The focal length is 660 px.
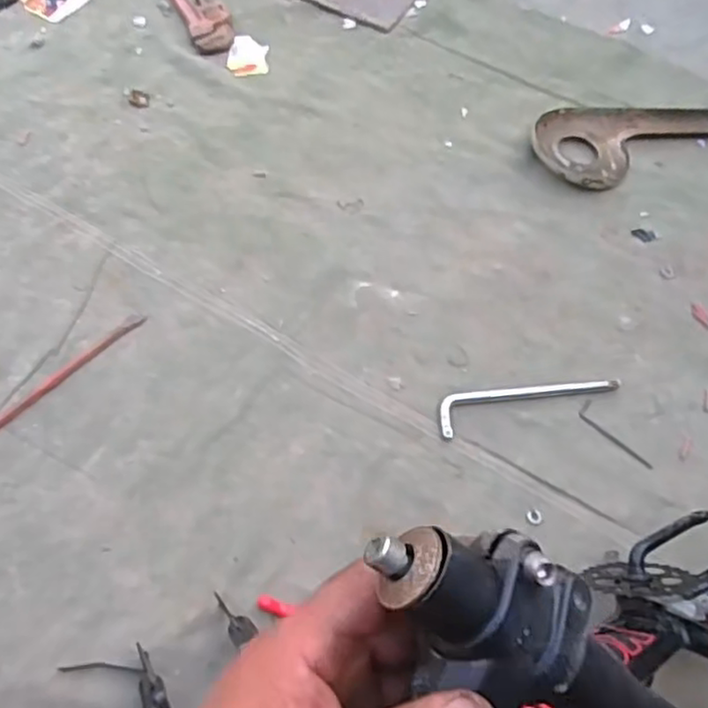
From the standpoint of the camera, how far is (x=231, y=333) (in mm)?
893

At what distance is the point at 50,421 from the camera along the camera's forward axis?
81.2 cm

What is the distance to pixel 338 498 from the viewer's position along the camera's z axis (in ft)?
2.630

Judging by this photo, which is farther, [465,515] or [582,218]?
[582,218]

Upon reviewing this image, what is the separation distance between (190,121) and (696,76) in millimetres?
901

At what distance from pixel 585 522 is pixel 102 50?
106.2cm

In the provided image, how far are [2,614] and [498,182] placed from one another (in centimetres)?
90.8

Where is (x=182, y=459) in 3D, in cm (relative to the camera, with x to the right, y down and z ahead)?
(-21.6, 13.3, 80.6)

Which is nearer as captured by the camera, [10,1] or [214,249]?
[214,249]

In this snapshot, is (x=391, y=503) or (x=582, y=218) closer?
(x=391, y=503)

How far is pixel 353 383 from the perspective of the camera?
0.877m

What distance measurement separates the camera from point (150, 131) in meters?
1.048

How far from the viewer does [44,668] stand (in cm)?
67.5

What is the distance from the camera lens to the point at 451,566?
0.197 meters

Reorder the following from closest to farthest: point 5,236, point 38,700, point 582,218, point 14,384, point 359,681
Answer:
point 359,681 → point 38,700 → point 14,384 → point 5,236 → point 582,218

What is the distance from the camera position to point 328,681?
213 millimetres

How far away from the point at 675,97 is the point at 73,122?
1023 mm

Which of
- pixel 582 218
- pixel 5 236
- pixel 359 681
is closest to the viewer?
pixel 359 681

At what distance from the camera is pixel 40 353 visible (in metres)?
0.846

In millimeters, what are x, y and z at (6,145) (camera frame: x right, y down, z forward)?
(-541, -326, 994)

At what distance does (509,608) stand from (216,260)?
81.1cm

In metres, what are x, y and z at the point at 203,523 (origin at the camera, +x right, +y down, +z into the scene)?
(-0.181, 0.203, 0.769)

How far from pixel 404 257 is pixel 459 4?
60.4 centimetres
